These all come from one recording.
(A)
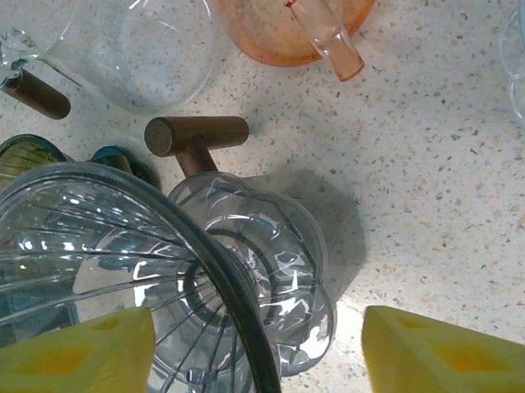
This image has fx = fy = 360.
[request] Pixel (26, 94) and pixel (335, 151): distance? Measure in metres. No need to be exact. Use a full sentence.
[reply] The distance separating pixel (26, 94) and pixel (335, 151) is roughly 0.21m.
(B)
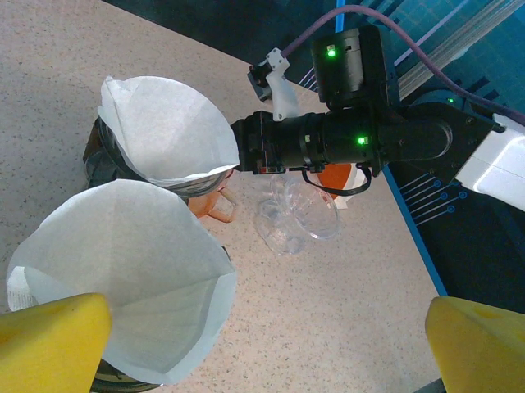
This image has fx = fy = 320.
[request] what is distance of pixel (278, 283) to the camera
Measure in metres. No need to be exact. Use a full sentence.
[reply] The camera sees pixel (278, 283) at a depth of 0.47m.
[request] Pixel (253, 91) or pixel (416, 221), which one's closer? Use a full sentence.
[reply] Of pixel (416, 221) and pixel (253, 91), the shallower in depth is pixel (253, 91).
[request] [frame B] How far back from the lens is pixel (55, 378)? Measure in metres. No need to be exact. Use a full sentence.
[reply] Pixel (55, 378) lies at roughly 0.07m from the camera.
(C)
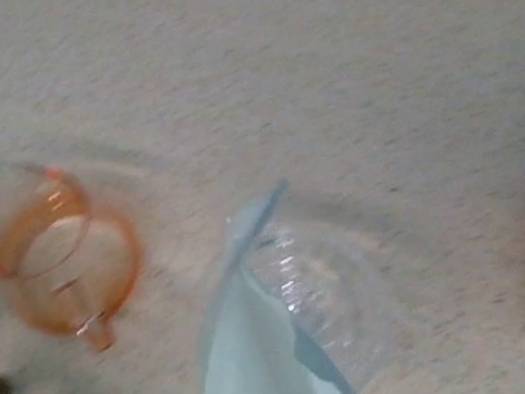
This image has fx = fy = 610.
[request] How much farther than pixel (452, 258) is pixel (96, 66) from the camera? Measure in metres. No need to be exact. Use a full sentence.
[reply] The depth gap between pixel (452, 258) and the farther pixel (96, 66) is 0.09m.
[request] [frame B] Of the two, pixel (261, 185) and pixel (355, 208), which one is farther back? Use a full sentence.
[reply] Of pixel (261, 185) and pixel (355, 208), the camera is farther from pixel (355, 208).
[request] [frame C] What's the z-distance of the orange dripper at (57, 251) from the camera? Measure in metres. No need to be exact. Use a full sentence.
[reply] The distance from the camera to the orange dripper at (57, 251) comes out to 0.44m.
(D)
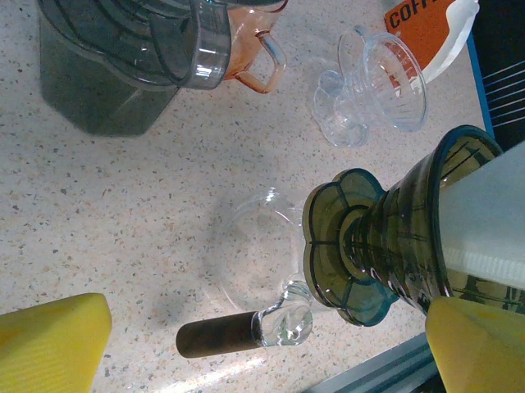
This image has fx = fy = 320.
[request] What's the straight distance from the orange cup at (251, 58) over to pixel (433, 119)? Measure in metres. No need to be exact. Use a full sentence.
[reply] The distance of the orange cup at (251, 58) from pixel (433, 119) is about 0.38m.
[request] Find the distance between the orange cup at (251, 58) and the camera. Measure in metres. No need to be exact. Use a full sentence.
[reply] The orange cup at (251, 58) sits 0.27m from the camera.
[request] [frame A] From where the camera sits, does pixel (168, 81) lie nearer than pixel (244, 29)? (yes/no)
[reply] No.
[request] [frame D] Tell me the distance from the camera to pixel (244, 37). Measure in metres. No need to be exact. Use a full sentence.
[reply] In camera coordinates, pixel (244, 37) has a depth of 0.24m.
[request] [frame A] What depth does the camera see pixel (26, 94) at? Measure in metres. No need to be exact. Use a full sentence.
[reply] The photo places pixel (26, 94) at a depth of 0.24m.
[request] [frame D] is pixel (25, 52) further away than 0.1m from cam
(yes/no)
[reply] Yes.
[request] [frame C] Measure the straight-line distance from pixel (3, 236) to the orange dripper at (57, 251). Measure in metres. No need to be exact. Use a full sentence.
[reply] The straight-line distance between pixel (3, 236) and the orange dripper at (57, 251) is 0.05m.
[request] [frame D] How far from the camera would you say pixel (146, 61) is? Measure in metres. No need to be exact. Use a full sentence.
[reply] The distance from the camera to pixel (146, 61) comes out to 0.16m.
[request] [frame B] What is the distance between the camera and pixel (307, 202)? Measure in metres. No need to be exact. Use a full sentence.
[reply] Pixel (307, 202) lies at roughly 0.53m from the camera.
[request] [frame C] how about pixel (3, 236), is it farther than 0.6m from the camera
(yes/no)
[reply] No.
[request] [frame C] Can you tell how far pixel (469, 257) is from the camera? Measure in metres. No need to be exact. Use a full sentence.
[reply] The estimated depth of pixel (469, 257) from the camera is 0.42m.
